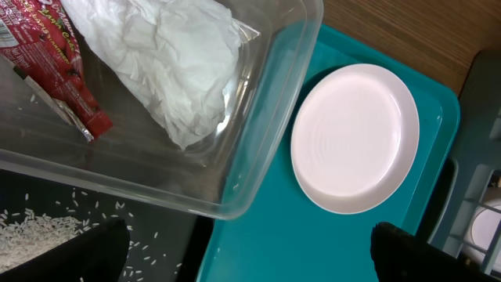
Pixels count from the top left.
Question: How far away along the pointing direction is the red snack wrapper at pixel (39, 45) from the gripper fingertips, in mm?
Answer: approximately 134 mm

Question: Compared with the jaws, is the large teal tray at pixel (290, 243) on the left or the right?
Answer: right

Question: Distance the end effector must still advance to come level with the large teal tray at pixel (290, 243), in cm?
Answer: approximately 17.0 cm

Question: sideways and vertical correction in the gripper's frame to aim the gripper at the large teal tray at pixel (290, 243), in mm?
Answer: 51 mm right, 194 mm down

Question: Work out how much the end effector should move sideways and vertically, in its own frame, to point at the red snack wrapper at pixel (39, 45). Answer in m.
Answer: 0.162 m left, 0.053 m up

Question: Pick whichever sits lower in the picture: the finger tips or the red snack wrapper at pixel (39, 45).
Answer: the finger tips

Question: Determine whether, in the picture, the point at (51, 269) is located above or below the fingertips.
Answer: below

